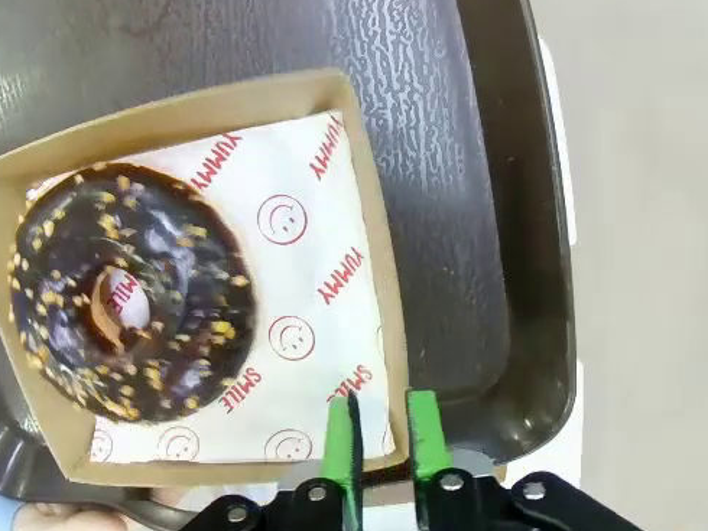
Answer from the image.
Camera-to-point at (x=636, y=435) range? Measured from the camera, the point at (x=636, y=435) is 0.450 meters away.
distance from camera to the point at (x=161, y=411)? The depth of the point at (x=161, y=411) is 0.161 meters.
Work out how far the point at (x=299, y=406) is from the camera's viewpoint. Seen from the camera, the point at (x=299, y=406) lies at a depth of 0.164 meters.
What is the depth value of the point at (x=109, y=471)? The range from the camera to the point at (x=109, y=471) is 0.184 meters.
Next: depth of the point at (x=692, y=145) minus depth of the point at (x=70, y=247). Relative to the camera, the point at (x=692, y=145) is deeper than the point at (x=70, y=247) by 0.234 meters.
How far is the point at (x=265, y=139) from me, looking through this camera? Relative to the camera, the point at (x=265, y=139) sits at a depth of 0.150 meters.
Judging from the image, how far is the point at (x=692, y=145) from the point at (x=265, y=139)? The straight-line distance between the point at (x=692, y=145) and the point at (x=265, y=139) is 0.406 meters.
